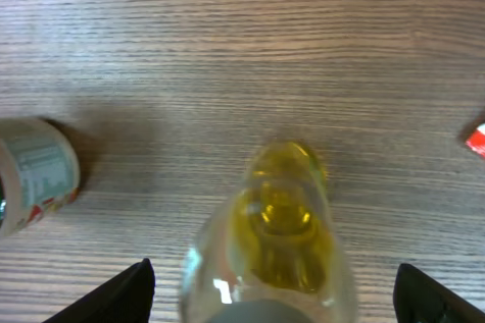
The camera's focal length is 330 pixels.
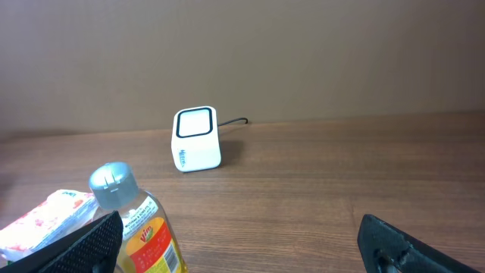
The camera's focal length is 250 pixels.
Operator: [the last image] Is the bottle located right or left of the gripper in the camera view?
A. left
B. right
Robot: A. left
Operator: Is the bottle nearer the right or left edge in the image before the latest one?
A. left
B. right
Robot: A. left
